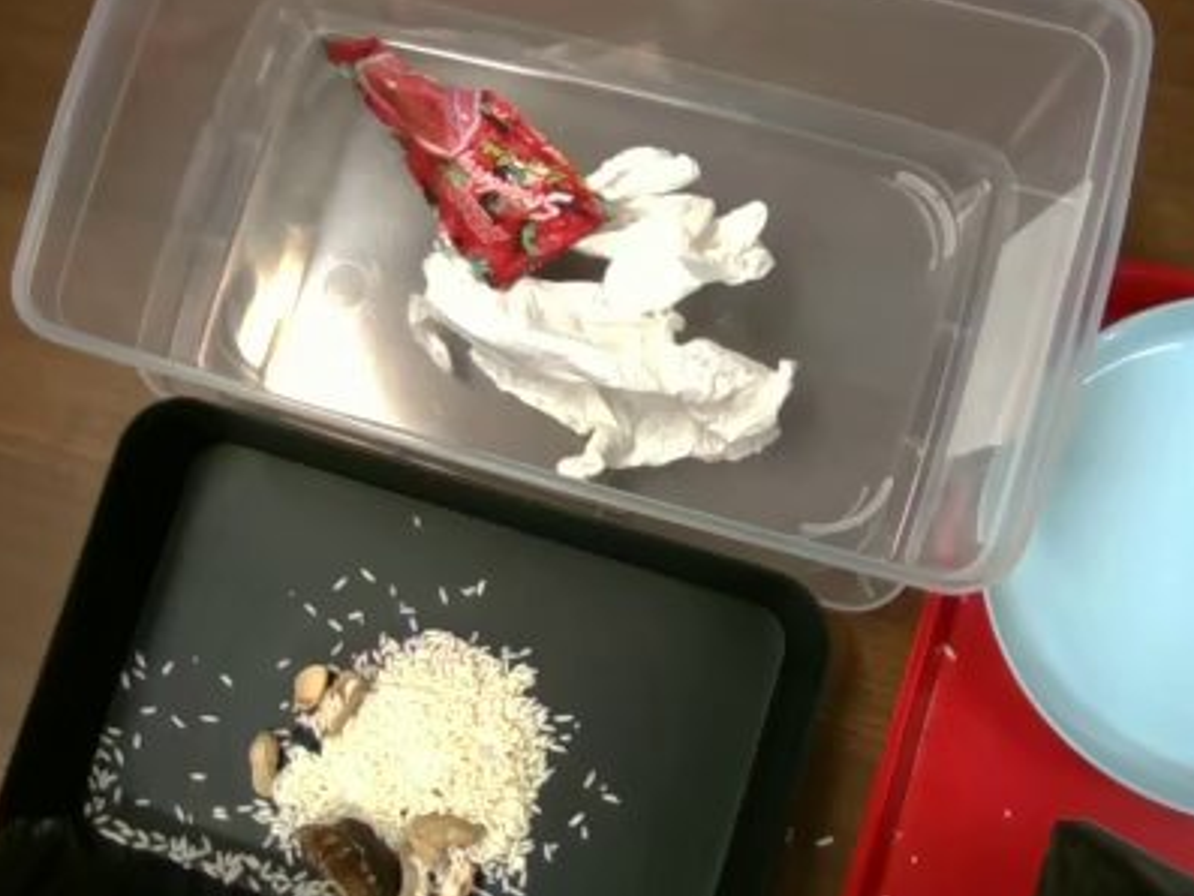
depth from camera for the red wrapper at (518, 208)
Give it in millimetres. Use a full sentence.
In this image, the depth of the red wrapper at (518, 208) is roughly 362 mm.
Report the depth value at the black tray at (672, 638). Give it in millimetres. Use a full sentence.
The z-distance from the camera to the black tray at (672, 638) is 372 mm.
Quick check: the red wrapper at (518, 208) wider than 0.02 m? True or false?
True.
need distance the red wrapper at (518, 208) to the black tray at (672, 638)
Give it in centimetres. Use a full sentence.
The black tray at (672, 638) lies at a distance from the red wrapper at (518, 208) of about 17.1 cm.
